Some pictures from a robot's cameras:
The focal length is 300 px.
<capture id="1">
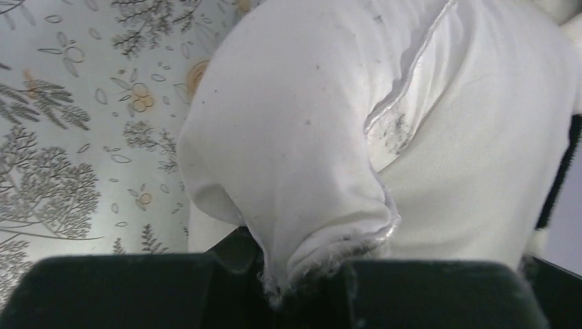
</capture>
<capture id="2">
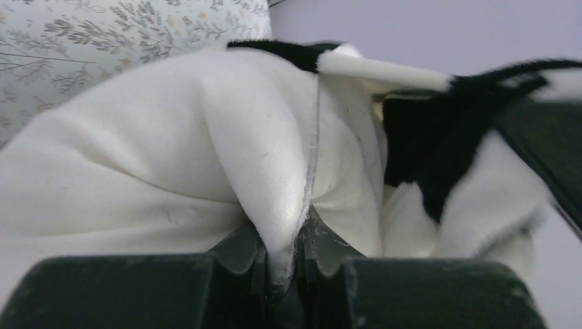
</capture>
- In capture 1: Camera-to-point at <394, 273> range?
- 32 mm.
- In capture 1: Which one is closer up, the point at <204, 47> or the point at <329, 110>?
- The point at <329, 110>.
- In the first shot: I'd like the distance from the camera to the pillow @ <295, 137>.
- 90 mm.
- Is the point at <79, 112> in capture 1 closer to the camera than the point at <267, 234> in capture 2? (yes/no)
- No.
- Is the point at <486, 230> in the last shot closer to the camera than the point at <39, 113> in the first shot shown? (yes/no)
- Yes.
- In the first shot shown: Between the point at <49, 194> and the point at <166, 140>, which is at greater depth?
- The point at <166, 140>.
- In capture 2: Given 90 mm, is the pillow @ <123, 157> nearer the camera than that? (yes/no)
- No.
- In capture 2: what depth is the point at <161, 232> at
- 117 mm.
